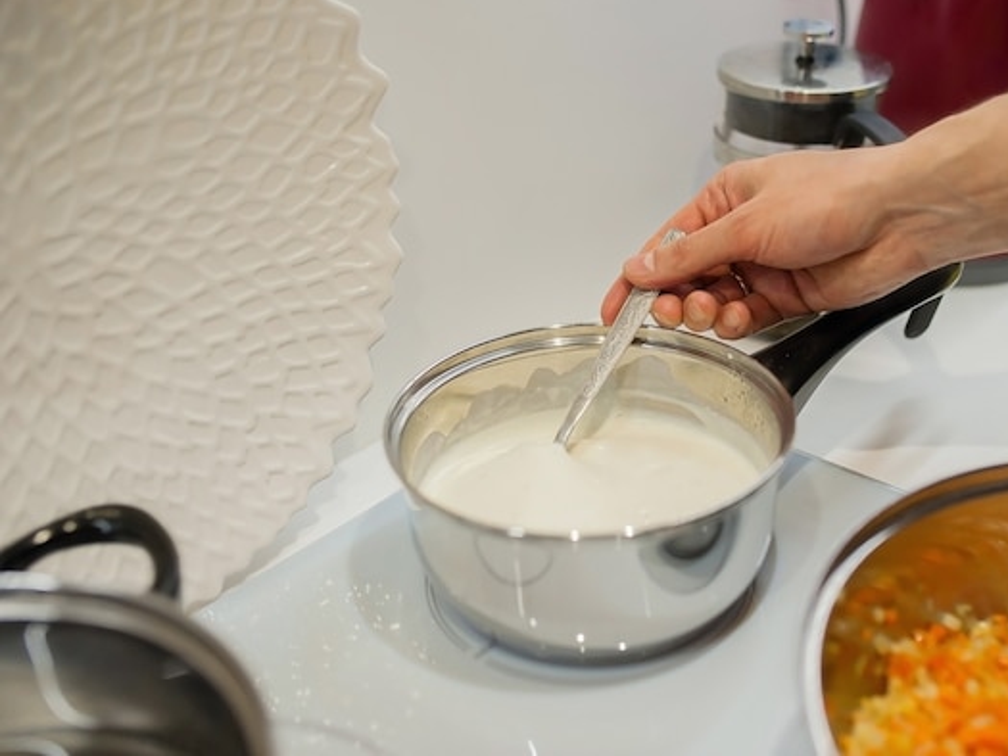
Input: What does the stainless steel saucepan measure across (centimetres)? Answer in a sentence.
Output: I'd estimate 13 centimeters.
